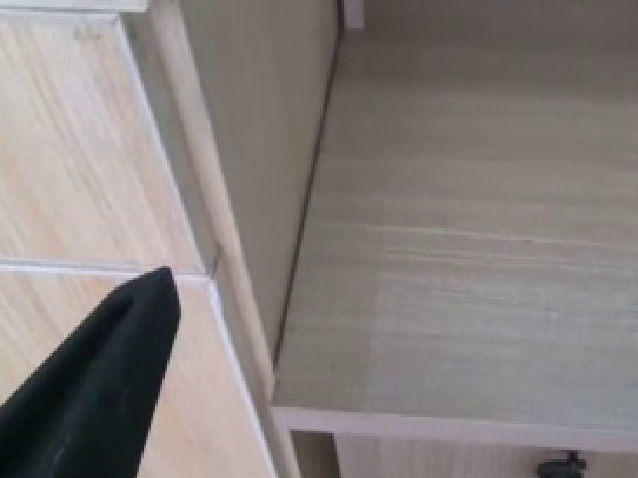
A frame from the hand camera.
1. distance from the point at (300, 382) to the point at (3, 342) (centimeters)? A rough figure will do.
About 15 centimeters apart.
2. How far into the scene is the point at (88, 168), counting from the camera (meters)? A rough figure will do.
Approximately 0.29 meters.
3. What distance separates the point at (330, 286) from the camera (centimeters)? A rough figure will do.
The depth is 46 centimeters.
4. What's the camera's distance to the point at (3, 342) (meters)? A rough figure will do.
Somewhere near 0.40 meters.
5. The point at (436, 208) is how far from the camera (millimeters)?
Close to 496 millimeters.
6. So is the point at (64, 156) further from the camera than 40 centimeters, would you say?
nope
